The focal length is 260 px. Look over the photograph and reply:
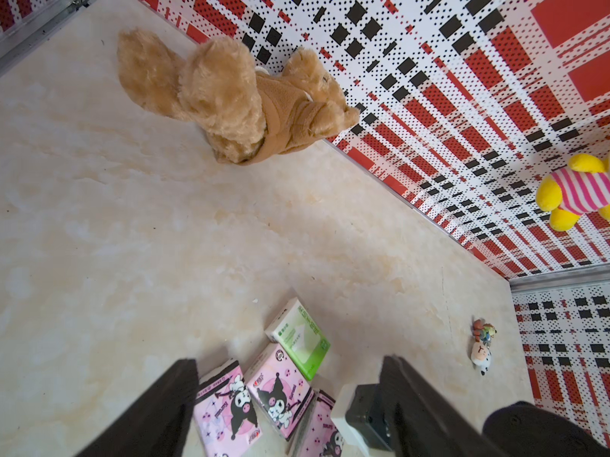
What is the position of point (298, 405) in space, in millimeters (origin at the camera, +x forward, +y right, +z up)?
(286, -9, -183)

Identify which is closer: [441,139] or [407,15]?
[407,15]

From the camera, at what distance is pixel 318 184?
1.517 feet

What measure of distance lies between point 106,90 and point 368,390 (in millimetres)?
408

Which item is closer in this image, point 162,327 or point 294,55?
point 162,327

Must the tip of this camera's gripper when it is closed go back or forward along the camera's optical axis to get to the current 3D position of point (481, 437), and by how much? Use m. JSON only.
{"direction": "back", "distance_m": 0.033}

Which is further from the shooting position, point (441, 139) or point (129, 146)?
point (441, 139)

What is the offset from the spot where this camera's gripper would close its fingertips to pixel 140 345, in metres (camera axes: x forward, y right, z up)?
(0.141, -0.152, -0.056)

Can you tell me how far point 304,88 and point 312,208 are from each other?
6.69 inches

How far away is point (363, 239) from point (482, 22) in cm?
33.2

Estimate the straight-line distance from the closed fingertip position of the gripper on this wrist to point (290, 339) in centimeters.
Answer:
22.1

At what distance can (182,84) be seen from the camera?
0.670ft

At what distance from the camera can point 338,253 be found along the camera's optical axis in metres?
0.437

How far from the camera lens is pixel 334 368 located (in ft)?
1.181

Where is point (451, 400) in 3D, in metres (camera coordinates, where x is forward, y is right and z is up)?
(0.492, 0.265, -0.296)

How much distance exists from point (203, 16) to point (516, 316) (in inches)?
40.60

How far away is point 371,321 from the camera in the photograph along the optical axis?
43.1 cm

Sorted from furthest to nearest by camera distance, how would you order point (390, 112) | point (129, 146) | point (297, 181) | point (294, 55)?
1. point (390, 112)
2. point (297, 181)
3. point (294, 55)
4. point (129, 146)

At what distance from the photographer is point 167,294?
0.263 metres

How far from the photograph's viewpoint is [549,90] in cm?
41.6

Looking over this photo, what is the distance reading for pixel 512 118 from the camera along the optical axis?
1.523 ft

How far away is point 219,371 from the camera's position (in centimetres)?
25.3

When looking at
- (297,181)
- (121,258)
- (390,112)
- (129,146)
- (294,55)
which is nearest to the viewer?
(121,258)

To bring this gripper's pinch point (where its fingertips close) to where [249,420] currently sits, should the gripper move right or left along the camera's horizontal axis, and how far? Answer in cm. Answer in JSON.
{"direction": "left", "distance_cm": 4.9}

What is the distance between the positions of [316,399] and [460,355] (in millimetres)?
402

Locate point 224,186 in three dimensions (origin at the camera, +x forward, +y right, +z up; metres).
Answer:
(0.345, -0.111, 0.054)

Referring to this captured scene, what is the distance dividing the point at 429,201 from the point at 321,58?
0.428 metres
